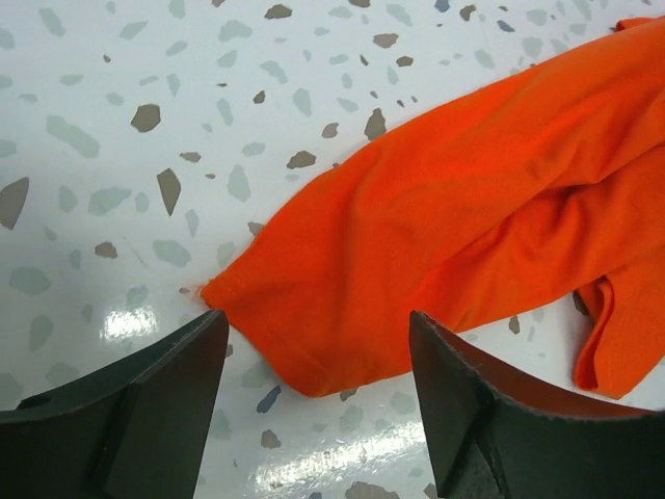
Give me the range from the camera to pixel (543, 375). roughly 26.0 cm
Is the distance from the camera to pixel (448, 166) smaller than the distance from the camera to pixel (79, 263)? no
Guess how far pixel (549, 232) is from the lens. roughly 27.3 cm
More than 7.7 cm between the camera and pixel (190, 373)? yes
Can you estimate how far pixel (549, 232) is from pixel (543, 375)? roughly 9.5 cm
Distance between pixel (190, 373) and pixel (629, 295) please roughly 27.8 cm
